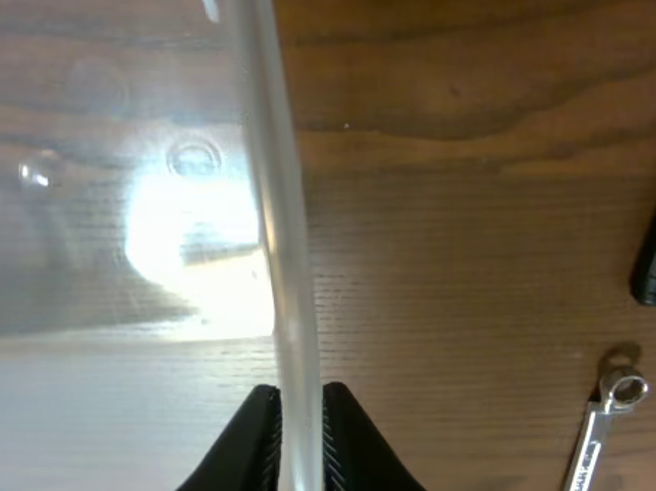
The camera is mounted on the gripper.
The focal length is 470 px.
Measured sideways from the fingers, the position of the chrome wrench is 158mm right.
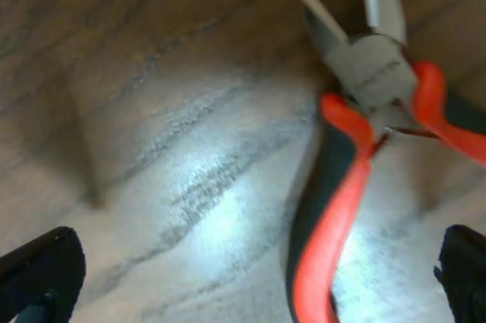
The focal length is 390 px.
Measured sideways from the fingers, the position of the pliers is 28mm right.
